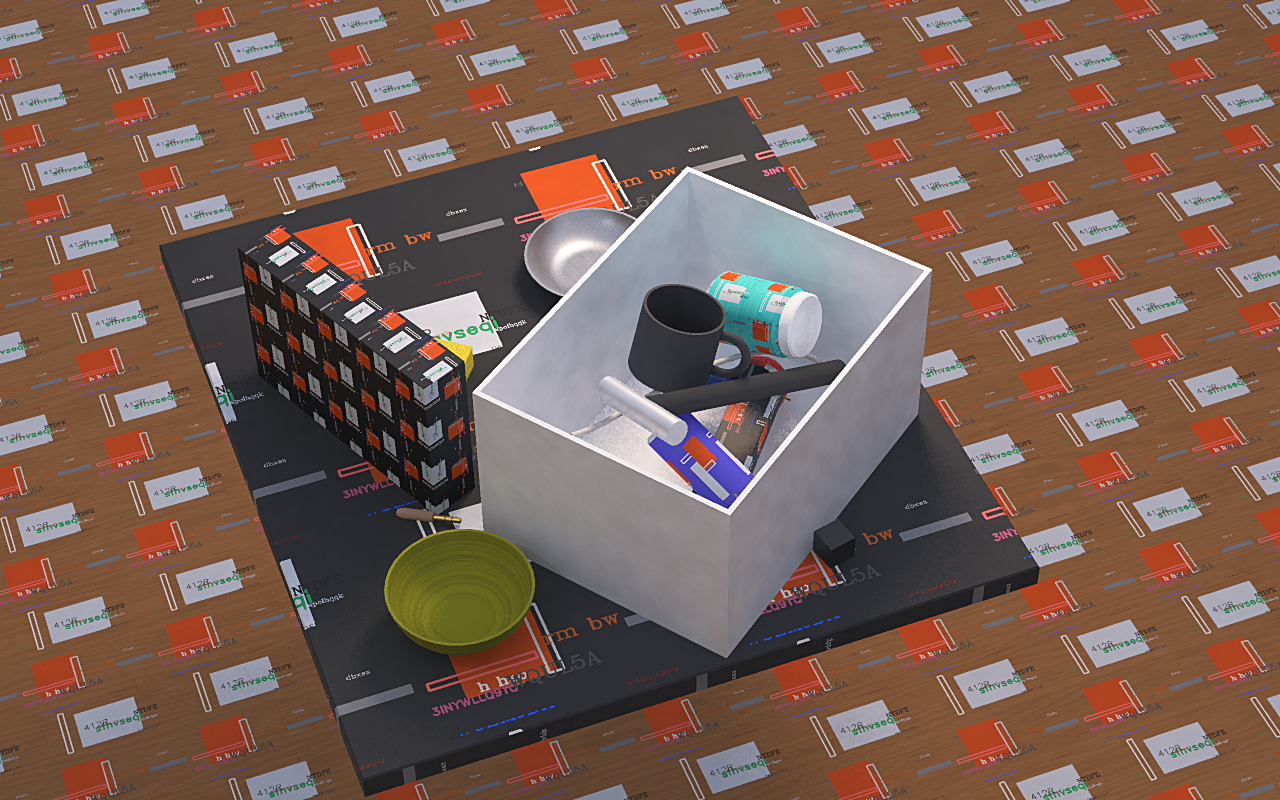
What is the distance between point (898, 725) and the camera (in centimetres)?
365.1

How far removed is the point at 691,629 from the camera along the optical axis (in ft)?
8.665

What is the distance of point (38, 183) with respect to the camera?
175.24 inches

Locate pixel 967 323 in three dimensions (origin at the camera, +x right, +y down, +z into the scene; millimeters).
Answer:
(526, -123, 4197)

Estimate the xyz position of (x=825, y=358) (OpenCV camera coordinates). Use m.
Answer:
(0.205, -0.046, 2.887)

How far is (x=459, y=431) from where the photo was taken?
2.719 meters

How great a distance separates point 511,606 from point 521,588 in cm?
2.2

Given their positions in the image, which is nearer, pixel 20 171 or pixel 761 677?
pixel 761 677

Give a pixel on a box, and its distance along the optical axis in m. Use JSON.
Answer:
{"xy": [359, 368], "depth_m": 2.715}

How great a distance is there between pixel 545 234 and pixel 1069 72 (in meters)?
1.853

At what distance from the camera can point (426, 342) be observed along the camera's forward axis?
2676 mm

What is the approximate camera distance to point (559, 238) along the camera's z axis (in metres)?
3.048

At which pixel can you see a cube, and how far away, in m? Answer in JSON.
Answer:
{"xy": [834, 543], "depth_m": 2.701}

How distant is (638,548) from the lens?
2602 mm

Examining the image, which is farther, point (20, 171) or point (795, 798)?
point (20, 171)

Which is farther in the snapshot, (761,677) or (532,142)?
(532,142)

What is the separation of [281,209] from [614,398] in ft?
6.292

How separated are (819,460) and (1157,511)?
4.634ft

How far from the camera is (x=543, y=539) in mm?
2690
